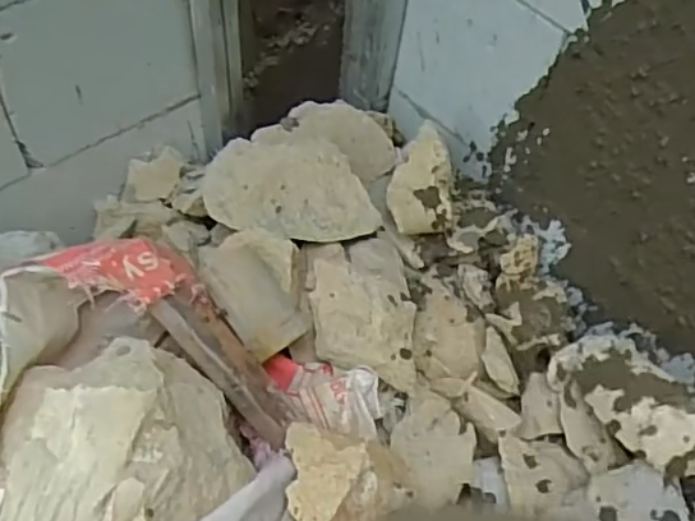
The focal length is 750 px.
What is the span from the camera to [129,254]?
753 mm

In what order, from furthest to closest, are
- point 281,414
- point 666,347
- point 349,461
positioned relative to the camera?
point 666,347, point 281,414, point 349,461

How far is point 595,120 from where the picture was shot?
73.5 cm

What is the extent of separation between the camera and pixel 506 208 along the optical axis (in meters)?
0.891

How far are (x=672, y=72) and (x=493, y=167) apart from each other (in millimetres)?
260

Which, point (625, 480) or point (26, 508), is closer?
point (26, 508)

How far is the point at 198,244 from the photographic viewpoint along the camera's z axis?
2.892 ft

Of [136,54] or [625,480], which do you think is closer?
[625,480]

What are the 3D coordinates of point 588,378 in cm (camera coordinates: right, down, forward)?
(23.7, 11.7, 74.7)

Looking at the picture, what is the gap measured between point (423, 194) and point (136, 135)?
347mm

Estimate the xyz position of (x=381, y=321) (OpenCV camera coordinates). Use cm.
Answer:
(3.5, 6.2, 77.5)

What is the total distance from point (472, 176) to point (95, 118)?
0.438 meters

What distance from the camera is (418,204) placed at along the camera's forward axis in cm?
78.5

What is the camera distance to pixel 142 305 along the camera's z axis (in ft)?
2.246

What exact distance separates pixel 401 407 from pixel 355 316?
0.378 feet

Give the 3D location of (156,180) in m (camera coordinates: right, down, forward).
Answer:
(-0.227, -0.095, 0.889)

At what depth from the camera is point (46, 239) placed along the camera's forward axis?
806mm

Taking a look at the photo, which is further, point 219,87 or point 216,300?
point 219,87

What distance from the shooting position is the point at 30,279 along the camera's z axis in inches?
29.66

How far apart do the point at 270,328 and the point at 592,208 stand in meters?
0.360

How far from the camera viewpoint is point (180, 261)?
820 mm

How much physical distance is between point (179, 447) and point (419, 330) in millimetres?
332

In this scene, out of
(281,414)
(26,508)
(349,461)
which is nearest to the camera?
(26,508)
